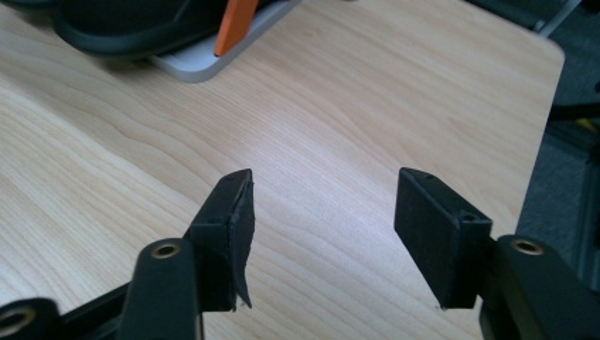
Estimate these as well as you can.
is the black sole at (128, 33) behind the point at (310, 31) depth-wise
No.
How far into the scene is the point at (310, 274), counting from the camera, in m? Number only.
0.196
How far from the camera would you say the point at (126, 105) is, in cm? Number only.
24.0
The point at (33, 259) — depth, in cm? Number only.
18.0
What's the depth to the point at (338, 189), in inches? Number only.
9.0
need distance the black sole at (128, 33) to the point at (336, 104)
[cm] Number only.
16.9
